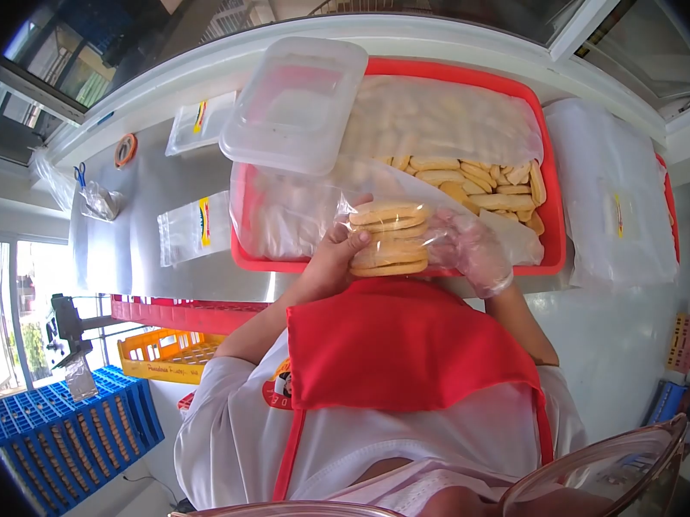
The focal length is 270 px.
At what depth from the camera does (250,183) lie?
42.4 centimetres

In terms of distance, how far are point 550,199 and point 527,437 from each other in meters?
0.446

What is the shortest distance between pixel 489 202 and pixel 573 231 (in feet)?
0.775

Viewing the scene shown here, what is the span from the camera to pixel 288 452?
0.502 feet

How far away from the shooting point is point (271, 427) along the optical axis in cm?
17.2

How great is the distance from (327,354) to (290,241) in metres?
0.244

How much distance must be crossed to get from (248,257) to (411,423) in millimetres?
357

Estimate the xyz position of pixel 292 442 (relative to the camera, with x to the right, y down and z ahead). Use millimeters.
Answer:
(-40, 137, 160)

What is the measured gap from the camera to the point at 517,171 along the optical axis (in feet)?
1.376

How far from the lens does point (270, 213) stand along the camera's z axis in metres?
0.432

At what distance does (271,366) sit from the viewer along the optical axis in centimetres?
23.7

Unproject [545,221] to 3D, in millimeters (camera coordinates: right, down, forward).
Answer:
(399, -75, 413)

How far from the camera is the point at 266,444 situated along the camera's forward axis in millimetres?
160

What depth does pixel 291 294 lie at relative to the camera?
34.0 centimetres

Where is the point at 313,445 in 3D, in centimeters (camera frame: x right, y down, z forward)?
(-2.5, 13.8, 15.9)

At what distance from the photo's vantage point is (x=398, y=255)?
319 millimetres
